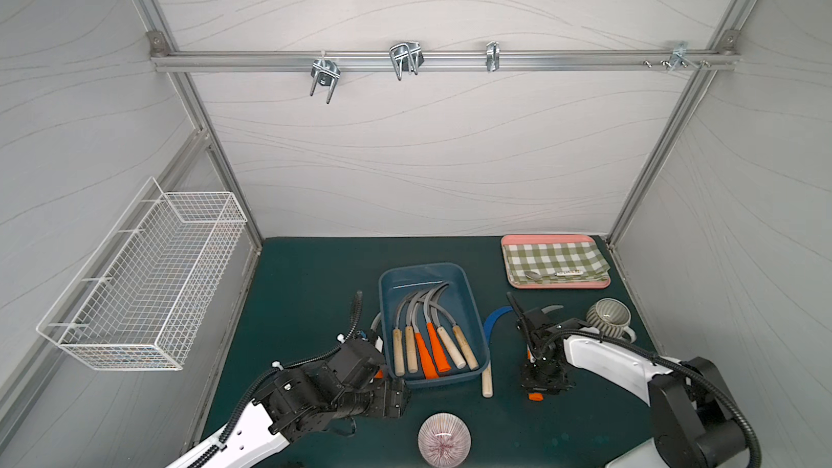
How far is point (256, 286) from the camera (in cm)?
112.0
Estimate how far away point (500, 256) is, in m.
1.196
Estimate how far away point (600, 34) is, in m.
0.810
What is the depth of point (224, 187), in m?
1.067
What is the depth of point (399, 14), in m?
0.778
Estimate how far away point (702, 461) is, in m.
0.443
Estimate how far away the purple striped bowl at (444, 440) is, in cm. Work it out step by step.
Endpoints: (425, 459), (463, 421)
Physical size ≈ 11.3 cm
Size in the image = √((463 - 425)² + (459 - 421)²) = 54 px
Focal length ≈ 370 px
Distance = focal length · physical size / size in the image = 370 · 11.3 / 54 = 77.4 cm
